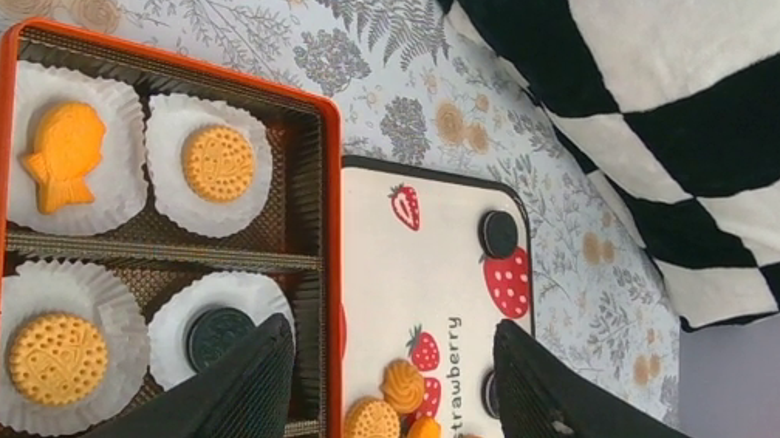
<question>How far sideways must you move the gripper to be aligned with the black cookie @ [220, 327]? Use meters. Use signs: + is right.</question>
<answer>-0.112</answer>
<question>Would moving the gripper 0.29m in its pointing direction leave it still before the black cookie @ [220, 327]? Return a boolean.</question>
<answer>false</answer>
